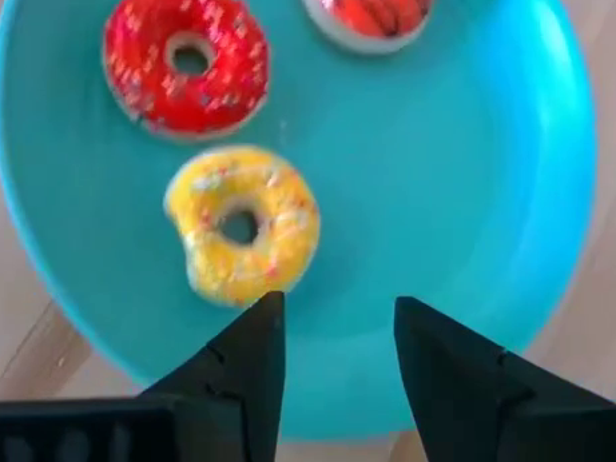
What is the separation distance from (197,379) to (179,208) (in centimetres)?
6.6

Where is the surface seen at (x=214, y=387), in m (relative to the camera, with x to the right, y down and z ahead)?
(-0.013, 0.022, 0.061)

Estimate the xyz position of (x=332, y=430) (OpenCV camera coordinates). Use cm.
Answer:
(0.7, 5.8, 12.5)

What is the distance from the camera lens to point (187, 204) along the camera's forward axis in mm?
119

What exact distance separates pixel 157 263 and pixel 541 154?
0.145 m

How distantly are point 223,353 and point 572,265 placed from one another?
0.434 feet

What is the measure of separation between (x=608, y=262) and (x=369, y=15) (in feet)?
0.459

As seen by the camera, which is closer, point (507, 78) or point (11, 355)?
point (11, 355)

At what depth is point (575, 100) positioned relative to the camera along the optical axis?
6.37 inches

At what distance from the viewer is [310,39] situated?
0.492ft

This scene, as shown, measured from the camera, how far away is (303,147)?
0.146 meters

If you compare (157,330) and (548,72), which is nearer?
(157,330)

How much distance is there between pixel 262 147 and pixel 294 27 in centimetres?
4.4

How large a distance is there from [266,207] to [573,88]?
127 millimetres

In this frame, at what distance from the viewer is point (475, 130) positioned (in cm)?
16.4

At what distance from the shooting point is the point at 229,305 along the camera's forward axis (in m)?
0.123

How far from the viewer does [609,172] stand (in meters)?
0.184

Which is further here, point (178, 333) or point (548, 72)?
point (548, 72)

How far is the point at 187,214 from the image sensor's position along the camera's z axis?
0.391 ft

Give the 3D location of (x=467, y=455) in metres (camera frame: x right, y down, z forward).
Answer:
(0.027, 0.038, 0.071)

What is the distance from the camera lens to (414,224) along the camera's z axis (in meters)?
0.154

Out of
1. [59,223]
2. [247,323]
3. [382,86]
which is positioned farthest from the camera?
[382,86]

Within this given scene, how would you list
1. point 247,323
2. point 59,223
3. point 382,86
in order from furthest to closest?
point 382,86 → point 59,223 → point 247,323
